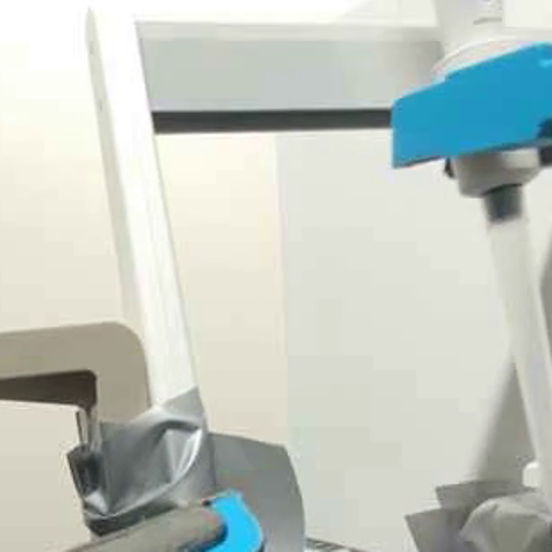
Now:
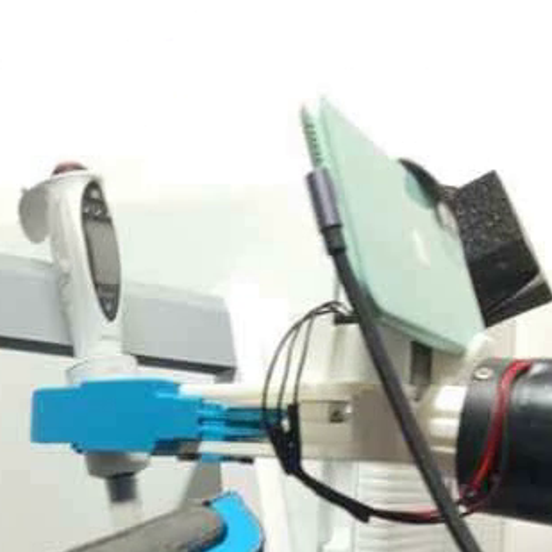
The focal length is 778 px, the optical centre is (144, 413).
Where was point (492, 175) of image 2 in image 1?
out of view
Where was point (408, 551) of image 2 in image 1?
out of view
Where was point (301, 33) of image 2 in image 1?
out of view
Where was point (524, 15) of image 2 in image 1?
out of view
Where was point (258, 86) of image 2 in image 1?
out of view
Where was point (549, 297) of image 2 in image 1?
out of view
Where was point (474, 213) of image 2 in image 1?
out of view
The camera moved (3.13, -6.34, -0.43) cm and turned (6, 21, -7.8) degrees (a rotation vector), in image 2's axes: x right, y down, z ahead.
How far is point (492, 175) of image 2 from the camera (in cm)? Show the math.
In image 1: out of view, so can't triangulate
Depth ≈ 47.7 cm
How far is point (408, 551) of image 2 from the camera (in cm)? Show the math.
In image 1: out of view, so can't triangulate
Depth ≈ 51.8 cm
